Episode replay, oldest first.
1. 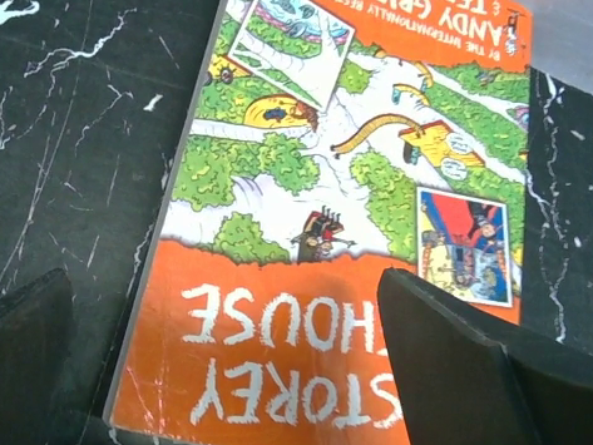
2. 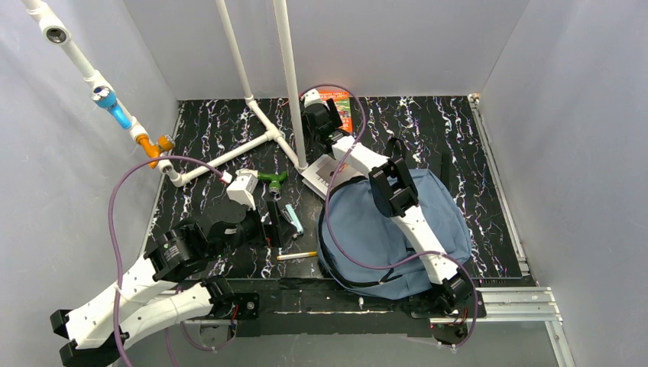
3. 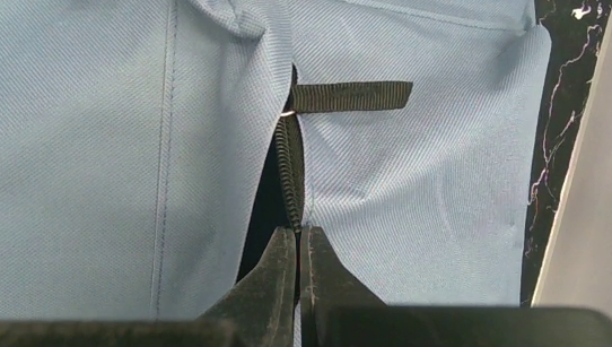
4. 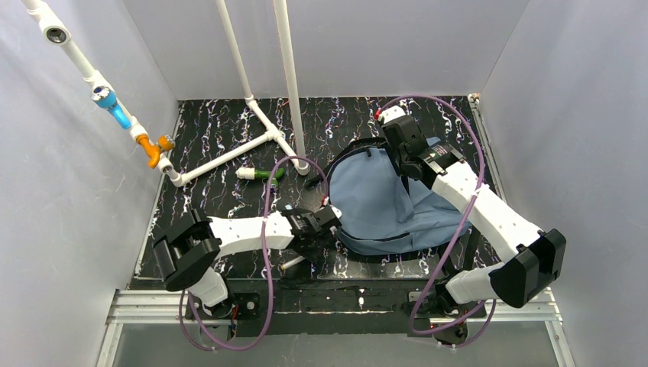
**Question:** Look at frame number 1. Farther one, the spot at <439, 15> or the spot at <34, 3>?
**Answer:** spot at <439, 15>

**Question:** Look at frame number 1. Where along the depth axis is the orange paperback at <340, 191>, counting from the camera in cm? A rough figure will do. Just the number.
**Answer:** 18

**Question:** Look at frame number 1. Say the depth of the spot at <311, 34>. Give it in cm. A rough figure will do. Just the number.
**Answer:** 19

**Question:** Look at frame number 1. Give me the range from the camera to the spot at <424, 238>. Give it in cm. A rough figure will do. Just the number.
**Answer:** 19

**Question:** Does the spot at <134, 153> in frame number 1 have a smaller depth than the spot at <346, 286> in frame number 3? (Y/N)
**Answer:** N.

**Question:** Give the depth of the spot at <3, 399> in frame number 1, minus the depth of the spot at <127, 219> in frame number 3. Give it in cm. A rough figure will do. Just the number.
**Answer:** -12

